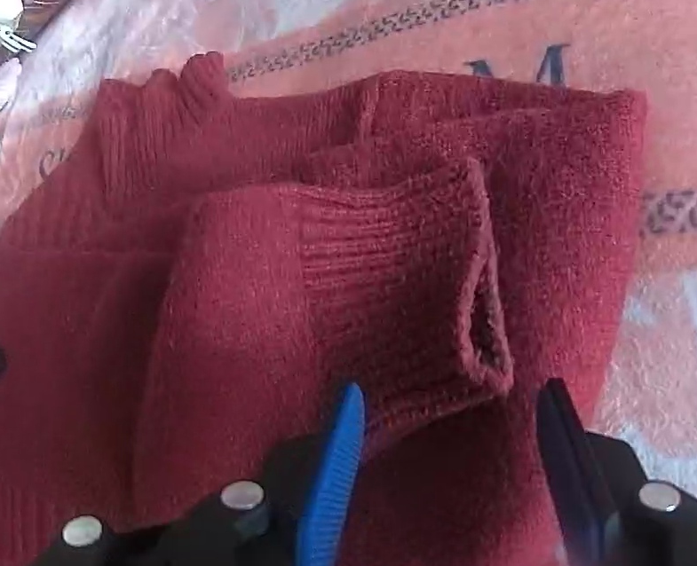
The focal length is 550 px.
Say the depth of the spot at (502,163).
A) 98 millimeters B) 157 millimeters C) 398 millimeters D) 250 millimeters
B
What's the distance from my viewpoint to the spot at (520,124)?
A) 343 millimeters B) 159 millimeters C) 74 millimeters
B
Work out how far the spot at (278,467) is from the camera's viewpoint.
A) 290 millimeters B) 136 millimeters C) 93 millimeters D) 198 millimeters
C
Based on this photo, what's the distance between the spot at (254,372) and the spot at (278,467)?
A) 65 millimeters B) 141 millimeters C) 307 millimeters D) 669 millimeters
A
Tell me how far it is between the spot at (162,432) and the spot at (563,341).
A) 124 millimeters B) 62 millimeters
A
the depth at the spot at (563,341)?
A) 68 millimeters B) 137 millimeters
B
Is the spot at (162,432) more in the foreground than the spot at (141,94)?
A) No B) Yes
B
